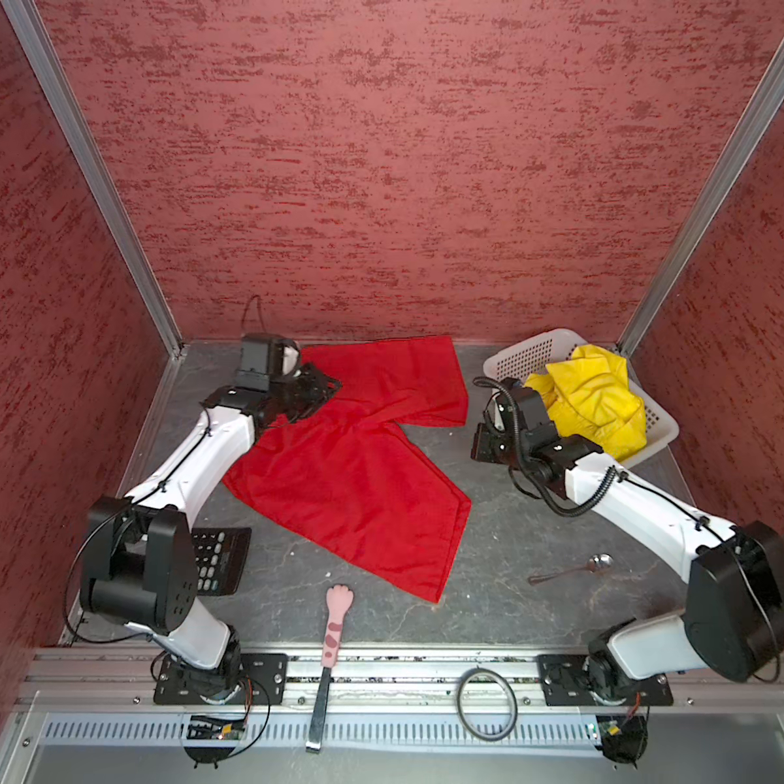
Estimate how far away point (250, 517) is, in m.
0.928
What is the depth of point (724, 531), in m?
0.466
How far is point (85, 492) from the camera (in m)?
0.901
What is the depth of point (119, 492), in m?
1.016
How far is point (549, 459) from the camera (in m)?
0.626
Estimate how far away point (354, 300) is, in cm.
116.1
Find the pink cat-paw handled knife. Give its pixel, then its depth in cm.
(339, 598), 81.3 cm
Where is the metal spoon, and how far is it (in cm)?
(603, 560), 85.8 cm
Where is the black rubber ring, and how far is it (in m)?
(512, 697), 0.728 m
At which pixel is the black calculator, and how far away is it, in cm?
(225, 548), 86.3 cm
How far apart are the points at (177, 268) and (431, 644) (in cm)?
95.4
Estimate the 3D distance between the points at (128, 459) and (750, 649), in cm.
110.5
